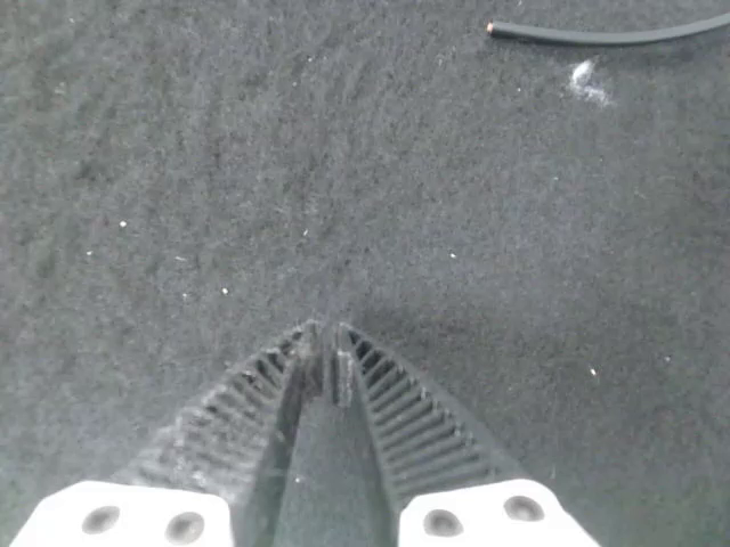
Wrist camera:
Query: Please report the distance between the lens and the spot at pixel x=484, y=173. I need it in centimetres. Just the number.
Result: 14
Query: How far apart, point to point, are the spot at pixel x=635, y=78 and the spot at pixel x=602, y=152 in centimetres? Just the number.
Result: 2
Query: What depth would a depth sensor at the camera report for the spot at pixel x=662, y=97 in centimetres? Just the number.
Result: 14
